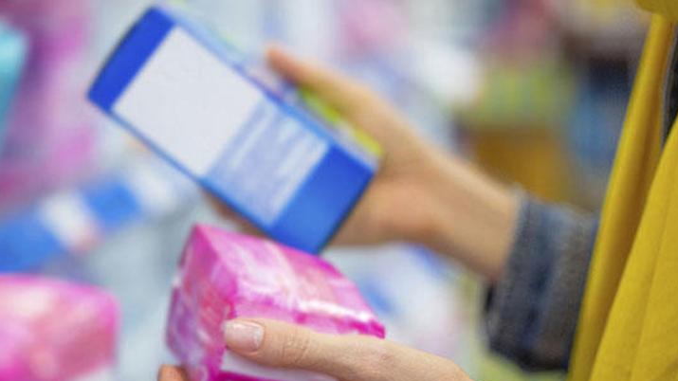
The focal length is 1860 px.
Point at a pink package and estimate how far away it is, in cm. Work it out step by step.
Position in the image: (256, 294)
Edges: (171, 313), (383, 326)
Apparent size = sqrt((383 - 171)^2 + (326 - 313)^2) = 212 px
Actual size: about 10.5 cm
Distance from the camera = focal length * actual size / apparent size = 1860 * 10.5 / 212 = 92.1 cm
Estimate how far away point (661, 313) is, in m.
0.942
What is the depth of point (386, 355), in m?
0.888
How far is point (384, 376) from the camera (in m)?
0.887
